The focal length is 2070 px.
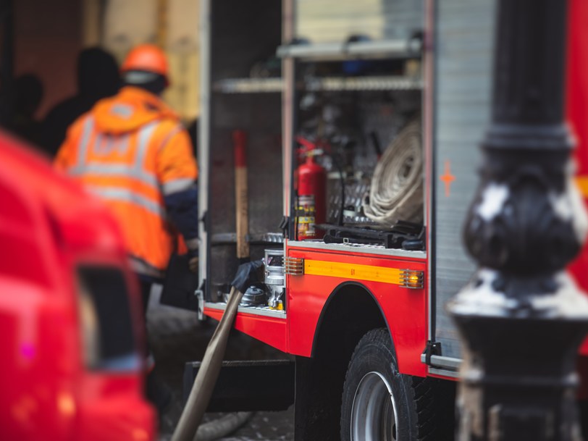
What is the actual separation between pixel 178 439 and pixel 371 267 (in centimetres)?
189

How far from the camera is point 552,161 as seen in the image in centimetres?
662

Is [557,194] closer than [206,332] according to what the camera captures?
Yes

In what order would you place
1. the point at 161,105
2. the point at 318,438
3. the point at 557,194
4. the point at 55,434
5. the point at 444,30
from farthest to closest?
the point at 161,105
the point at 318,438
the point at 444,30
the point at 557,194
the point at 55,434

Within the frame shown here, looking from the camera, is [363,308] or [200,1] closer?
[363,308]

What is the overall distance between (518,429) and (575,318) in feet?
1.44

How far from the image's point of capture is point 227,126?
39.0 ft

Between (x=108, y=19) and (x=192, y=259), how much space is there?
1259 centimetres

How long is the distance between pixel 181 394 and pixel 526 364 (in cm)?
769

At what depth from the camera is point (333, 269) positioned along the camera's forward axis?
9734mm

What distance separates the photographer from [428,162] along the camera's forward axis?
8.52 m

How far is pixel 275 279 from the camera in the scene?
10.9m

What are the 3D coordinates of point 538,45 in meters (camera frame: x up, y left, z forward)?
(0.56, -0.78, 6.62)

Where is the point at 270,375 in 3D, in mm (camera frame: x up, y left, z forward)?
(-805, 122, 10763)

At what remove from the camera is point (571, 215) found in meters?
6.56

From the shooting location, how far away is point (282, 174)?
12.5 m

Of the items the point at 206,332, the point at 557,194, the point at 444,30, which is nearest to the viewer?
the point at 557,194

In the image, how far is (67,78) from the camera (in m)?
24.1

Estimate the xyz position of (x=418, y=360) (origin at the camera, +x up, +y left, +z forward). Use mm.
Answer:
(-585, -523, 8675)

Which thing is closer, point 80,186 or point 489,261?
point 80,186

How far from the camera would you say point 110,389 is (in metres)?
5.17

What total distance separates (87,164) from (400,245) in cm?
313

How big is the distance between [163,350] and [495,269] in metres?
10.7
